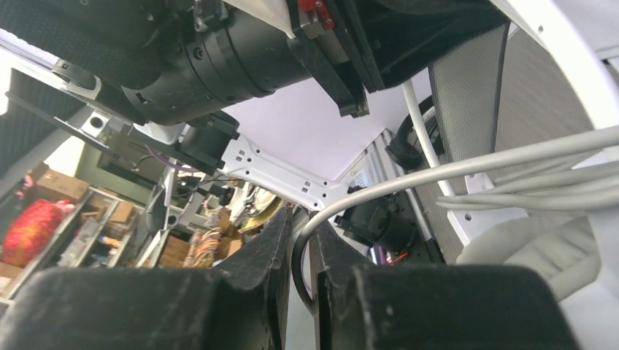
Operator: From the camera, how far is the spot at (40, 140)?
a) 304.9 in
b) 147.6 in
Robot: b
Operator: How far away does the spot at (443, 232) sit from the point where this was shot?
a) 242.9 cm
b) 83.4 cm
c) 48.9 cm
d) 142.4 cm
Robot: c
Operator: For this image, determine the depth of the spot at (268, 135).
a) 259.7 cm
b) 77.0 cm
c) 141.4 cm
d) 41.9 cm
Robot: b
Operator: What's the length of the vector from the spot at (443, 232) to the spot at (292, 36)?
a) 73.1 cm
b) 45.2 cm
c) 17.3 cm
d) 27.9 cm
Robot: b
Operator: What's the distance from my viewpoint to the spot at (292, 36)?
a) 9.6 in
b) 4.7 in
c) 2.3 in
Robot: b
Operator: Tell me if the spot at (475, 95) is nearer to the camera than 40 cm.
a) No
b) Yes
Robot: b
